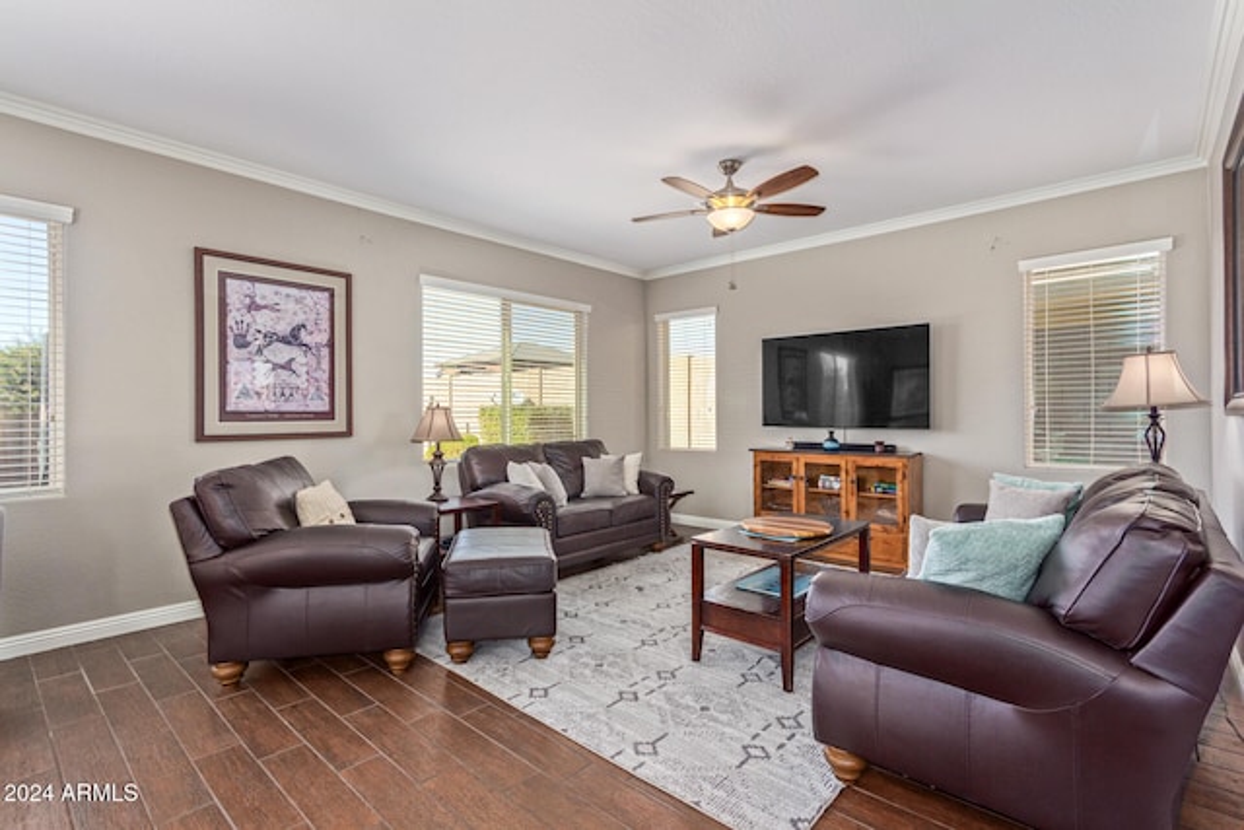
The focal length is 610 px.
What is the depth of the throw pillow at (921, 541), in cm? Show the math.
Edges: (928, 517), (914, 578)
True size ≈ 25.8 cm
Size in pixels = √((928 - 914)² + (578 - 517)²) = 63 px
Distance from the camera = focal length × true size / size in pixels = 610 × 25.8 / 63 = 249.8 cm
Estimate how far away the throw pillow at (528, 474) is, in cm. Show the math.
Edges: (507, 462), (546, 491)
True size ≈ 37.1 cm
Size in pixels = √((546 - 507)² + (491 - 462)²) = 49 px
Distance from the camera = focal length × true size / size in pixels = 610 × 37.1 / 49 = 461.9 cm
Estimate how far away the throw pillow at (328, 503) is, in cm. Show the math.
Edges: (295, 510), (352, 510)
True size ≈ 30.5 cm
Size in pixels = 352 - 295 = 57 px
Distance from the camera = focal length × true size / size in pixels = 610 × 30.5 / 57 = 326.4 cm
